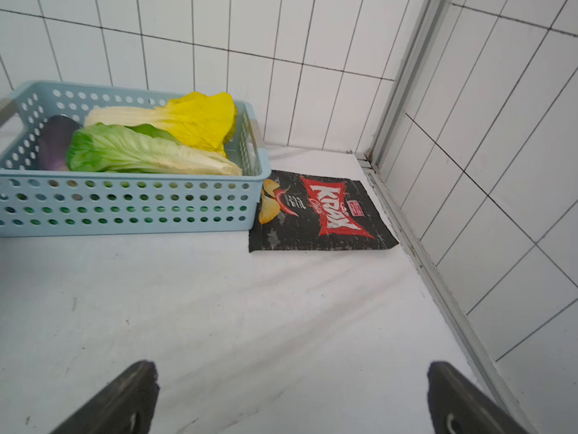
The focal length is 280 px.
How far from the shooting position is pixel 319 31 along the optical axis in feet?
1.57

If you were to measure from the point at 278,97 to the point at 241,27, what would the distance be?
122mm

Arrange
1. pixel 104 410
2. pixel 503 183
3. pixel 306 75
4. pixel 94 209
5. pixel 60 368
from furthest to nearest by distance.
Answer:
pixel 306 75 → pixel 503 183 → pixel 94 209 → pixel 60 368 → pixel 104 410

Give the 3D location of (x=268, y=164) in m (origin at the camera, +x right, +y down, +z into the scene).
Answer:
(-0.024, -0.057, 0.325)

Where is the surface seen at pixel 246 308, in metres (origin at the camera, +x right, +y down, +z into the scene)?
(-0.043, 0.085, 0.282)

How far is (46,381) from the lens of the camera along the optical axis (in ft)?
0.69

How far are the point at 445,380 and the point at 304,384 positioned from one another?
0.18 metres

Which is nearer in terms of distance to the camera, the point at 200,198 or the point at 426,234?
the point at 200,198

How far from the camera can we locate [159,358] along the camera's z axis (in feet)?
0.77

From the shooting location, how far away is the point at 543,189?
0.30 meters

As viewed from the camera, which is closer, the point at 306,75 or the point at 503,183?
the point at 503,183

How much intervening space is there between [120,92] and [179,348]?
34.5cm

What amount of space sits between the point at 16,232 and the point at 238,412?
0.28 m

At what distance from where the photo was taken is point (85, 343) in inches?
9.22

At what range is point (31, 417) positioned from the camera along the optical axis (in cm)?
19.5

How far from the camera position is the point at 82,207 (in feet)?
0.95

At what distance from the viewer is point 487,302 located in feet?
1.17

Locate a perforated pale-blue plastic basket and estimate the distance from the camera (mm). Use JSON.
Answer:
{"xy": [97, 209], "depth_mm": 292}
